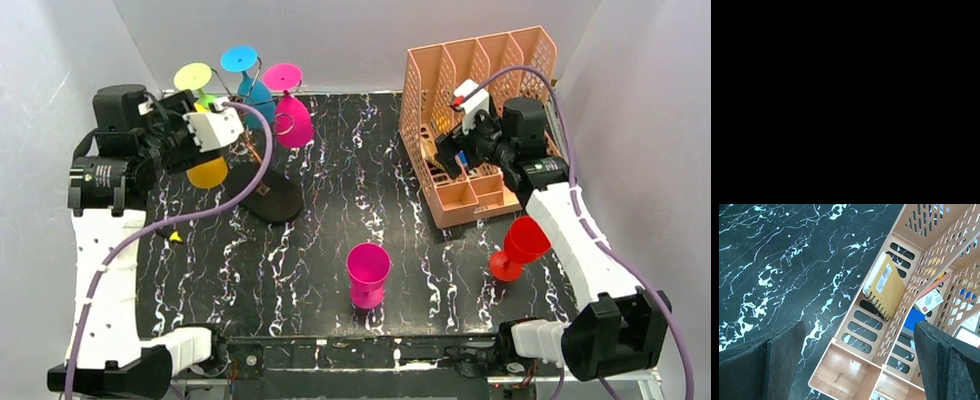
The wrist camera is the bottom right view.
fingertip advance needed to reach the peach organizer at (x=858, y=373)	0.051 metres
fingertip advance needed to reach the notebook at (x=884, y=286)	0.155 metres
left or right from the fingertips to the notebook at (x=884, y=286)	right
